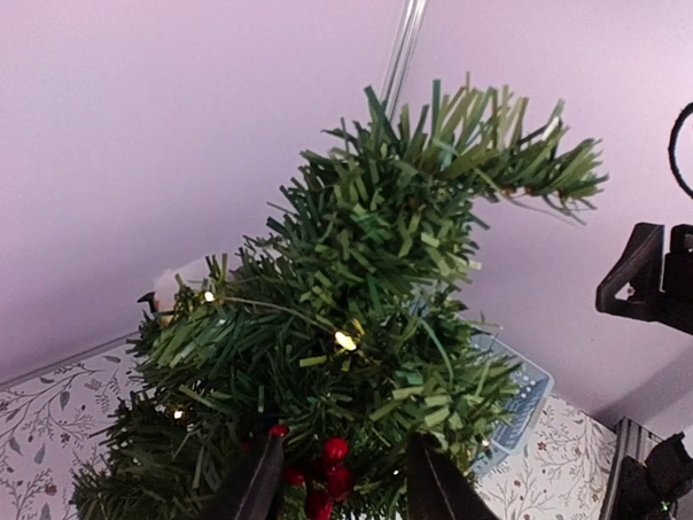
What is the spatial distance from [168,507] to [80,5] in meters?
0.454

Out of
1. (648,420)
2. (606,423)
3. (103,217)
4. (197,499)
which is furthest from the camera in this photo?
(606,423)

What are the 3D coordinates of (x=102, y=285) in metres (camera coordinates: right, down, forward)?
(-0.347, 0.037, 0.484)

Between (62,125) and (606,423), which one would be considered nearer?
(62,125)

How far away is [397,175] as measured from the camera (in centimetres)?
9.7

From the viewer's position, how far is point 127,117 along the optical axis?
404mm

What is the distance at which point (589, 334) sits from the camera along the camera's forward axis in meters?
0.637

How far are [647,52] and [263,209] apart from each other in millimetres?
720

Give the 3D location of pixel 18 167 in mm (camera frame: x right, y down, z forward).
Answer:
(-364, -101, 320)

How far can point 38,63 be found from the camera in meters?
0.285

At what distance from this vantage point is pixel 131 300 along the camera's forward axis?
53.6 centimetres

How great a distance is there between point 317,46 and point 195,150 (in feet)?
0.863

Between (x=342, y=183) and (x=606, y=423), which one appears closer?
(x=342, y=183)

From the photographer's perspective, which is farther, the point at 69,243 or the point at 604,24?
the point at 604,24

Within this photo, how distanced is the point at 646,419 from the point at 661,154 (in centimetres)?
51.1

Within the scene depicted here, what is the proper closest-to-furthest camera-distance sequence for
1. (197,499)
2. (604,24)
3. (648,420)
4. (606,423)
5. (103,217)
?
(197,499), (103,217), (604,24), (648,420), (606,423)

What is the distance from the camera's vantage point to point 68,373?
440mm

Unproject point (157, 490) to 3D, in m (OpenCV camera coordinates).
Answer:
(-0.064, 0.079, 0.108)

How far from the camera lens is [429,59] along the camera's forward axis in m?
0.701

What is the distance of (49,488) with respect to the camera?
0.300 meters

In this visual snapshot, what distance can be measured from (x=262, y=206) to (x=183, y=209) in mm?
158

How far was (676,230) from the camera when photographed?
19.9 centimetres

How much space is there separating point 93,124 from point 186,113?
0.427ft
